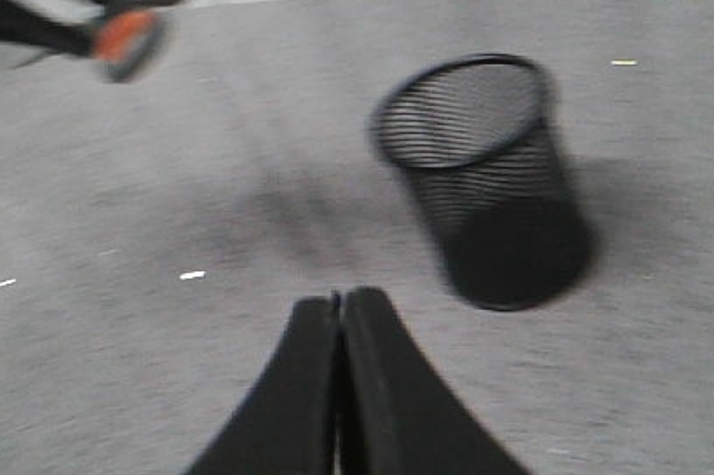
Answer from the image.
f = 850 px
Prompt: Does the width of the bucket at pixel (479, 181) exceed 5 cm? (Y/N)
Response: Y.

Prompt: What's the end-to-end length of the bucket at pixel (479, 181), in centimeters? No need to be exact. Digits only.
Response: 12

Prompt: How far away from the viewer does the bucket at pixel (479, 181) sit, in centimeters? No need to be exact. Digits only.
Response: 37

